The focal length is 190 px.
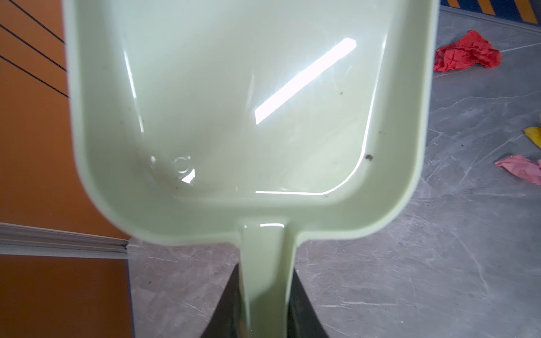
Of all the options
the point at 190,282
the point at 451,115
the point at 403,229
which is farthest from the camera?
the point at 190,282

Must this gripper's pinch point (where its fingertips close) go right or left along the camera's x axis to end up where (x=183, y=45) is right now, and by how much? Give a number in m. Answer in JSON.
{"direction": "left", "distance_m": 0.030}

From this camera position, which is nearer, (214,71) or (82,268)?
(214,71)

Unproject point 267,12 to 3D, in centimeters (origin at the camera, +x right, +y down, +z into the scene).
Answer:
(0.1, -5.2, 6.8)

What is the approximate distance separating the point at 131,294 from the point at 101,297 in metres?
0.072

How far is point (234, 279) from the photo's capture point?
0.273 ft

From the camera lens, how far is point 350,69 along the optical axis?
0.076 meters

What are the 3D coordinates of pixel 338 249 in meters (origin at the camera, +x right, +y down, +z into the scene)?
(0.147, 0.156, 0.376)

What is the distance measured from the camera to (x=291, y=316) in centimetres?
7.0

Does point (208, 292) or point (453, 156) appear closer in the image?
point (453, 156)

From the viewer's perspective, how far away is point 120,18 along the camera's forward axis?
66 millimetres

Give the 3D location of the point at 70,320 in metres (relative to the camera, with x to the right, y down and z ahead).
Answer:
(-0.450, 0.336, 0.439)

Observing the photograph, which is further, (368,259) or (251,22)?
(368,259)

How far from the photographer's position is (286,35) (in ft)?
0.233

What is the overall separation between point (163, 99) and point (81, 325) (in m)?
0.661

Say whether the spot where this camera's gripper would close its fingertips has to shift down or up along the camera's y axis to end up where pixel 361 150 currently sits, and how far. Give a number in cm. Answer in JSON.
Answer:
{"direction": "up", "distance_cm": 5.7}

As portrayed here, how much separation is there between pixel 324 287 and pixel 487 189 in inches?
12.76

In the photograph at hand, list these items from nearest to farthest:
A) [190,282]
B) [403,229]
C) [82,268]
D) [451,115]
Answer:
1. [403,229]
2. [451,115]
3. [190,282]
4. [82,268]

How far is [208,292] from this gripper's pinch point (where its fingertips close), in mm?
439

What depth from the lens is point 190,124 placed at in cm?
7.7

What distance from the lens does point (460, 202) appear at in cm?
33.2

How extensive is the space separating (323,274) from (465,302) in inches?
8.11

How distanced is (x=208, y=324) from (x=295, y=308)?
0.101 ft

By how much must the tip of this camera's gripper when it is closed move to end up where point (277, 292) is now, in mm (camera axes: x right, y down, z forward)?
(6, -7, -24)

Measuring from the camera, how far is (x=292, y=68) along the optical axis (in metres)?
0.074

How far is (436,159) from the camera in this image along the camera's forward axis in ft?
1.220

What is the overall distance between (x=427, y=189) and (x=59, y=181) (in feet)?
2.688
